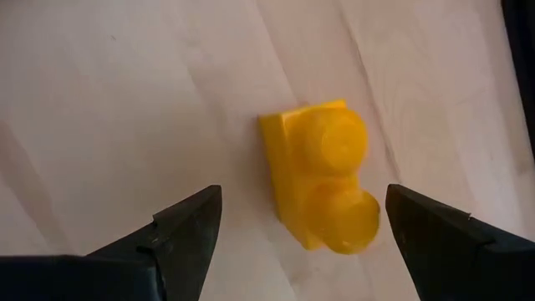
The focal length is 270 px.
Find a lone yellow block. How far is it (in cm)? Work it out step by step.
Location: (321, 176)
Endpoints: (307, 106), (338, 253)
Span in pixels = sqrt((338 - 307)^2 + (253 - 106)^2) = 150 px
Physical span ≈ 6.0 cm
Distance = focal length * physical span / span in pixels = 270 * 6.0 / 150 = 10.8 cm
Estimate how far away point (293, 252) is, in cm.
16.2
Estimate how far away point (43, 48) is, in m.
0.115
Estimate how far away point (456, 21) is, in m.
0.174
